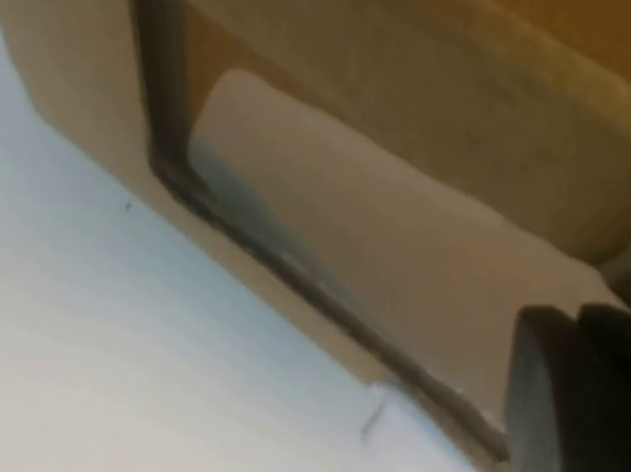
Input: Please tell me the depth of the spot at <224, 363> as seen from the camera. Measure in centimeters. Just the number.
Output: 37.0
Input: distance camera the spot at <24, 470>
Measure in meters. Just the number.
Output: 0.337
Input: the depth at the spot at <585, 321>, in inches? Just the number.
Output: 4.4
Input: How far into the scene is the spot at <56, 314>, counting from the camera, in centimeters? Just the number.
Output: 36.9
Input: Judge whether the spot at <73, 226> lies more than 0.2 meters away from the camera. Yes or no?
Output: yes
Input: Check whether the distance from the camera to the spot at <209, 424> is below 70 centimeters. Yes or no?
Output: yes
